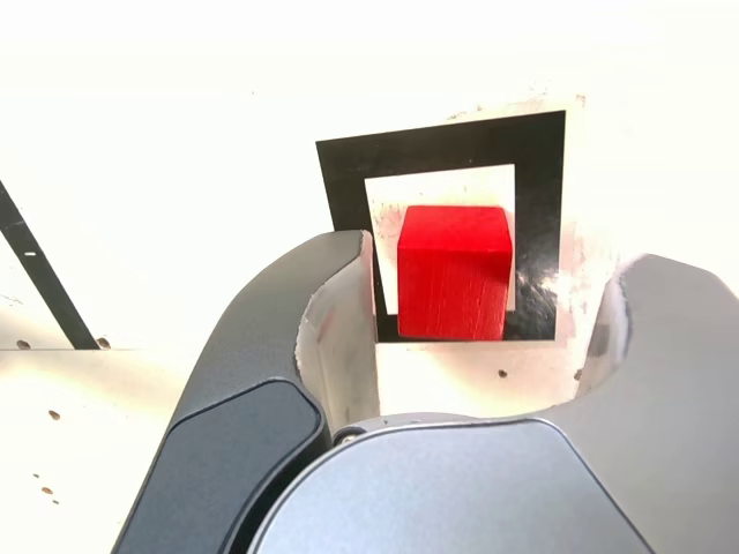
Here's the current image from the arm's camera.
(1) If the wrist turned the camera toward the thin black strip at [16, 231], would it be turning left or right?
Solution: Left
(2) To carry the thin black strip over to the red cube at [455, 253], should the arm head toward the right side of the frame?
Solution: Yes
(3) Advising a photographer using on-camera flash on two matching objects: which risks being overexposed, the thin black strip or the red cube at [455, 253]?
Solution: The red cube
